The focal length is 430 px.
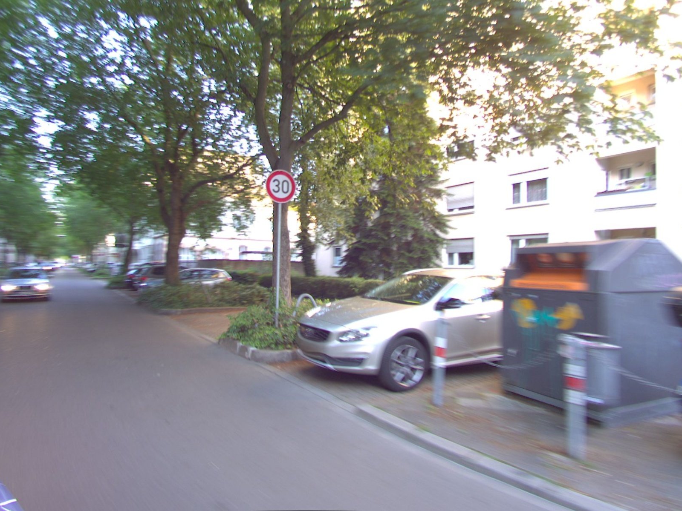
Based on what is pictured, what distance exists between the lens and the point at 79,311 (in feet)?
46.3

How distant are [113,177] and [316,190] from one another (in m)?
9.81

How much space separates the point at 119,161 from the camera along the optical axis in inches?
637

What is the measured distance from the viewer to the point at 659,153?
614 inches

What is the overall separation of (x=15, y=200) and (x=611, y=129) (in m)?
32.6

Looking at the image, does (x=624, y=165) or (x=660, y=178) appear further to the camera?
(x=624, y=165)

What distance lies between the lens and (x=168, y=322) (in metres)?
11.9

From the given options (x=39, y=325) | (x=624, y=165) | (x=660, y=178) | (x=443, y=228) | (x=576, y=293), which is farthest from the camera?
(x=443, y=228)

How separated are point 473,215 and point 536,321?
1794 centimetres

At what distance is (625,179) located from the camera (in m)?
17.8

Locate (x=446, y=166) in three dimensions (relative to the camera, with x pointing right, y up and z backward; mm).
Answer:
(2478, 2050, -10254)

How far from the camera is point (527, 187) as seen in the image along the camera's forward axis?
20010 millimetres

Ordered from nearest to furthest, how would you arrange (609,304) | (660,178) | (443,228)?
(609,304) < (660,178) < (443,228)

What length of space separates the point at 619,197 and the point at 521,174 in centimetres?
423

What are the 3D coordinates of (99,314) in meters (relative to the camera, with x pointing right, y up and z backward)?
(-7.94, -1.89, -13.41)

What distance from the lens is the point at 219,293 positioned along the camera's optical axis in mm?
17293

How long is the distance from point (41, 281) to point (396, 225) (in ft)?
51.4

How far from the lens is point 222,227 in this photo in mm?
23779

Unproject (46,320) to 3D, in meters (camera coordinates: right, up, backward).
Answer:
(-8.12, -1.76, -11.17)

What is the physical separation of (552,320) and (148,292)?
15.2 metres

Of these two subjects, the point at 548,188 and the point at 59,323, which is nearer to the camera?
the point at 59,323

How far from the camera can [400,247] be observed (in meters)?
20.0
